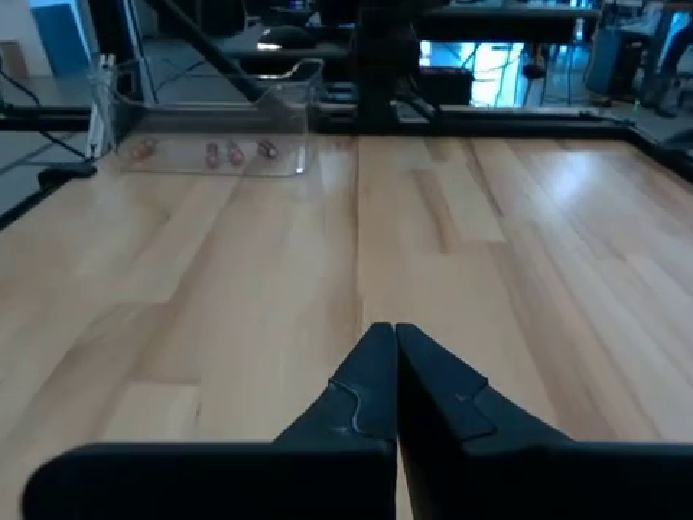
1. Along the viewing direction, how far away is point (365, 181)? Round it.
21in
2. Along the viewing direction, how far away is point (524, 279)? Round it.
15in
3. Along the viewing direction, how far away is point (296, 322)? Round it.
13in
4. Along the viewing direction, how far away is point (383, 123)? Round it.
27in
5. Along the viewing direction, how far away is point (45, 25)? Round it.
169in
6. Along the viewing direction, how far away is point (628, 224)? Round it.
18in
